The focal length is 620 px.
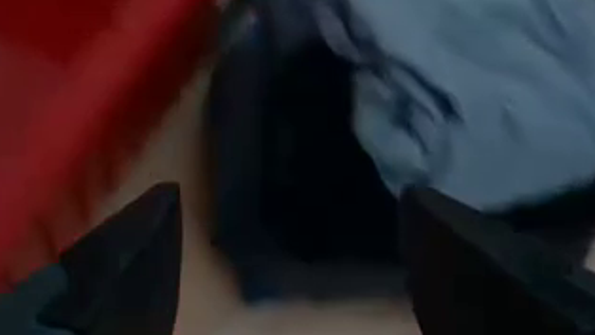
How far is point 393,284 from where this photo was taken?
0.464m

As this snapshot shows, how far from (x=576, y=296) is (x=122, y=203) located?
44.1cm

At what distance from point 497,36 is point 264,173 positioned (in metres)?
0.189

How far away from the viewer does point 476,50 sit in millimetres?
412

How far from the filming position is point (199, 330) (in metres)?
0.446

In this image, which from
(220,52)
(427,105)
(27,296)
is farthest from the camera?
(220,52)

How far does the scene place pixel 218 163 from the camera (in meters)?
0.488

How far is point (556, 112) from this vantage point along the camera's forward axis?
0.415 meters

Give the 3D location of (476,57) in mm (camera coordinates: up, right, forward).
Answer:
(73, 117, 410)

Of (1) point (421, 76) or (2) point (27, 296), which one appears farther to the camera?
(1) point (421, 76)

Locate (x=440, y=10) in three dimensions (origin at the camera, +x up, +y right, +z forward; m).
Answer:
(0.106, 0.095, 0.412)

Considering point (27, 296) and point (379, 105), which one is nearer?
point (27, 296)

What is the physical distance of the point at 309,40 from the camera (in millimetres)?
435

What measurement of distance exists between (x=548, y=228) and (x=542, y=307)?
40.1 centimetres

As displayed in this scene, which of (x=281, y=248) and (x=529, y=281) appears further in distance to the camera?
(x=281, y=248)

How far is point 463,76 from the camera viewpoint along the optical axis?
39.2 cm

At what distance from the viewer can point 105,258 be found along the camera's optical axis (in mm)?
76

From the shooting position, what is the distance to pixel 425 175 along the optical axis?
37.0cm

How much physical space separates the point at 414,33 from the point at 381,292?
19.7cm

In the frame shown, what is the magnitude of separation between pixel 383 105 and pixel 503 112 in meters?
0.078

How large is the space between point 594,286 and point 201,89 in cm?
48.9

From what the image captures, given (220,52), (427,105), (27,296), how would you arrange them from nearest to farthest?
(27,296), (427,105), (220,52)

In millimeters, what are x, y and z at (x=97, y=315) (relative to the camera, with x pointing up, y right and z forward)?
(-15, -21, 63)
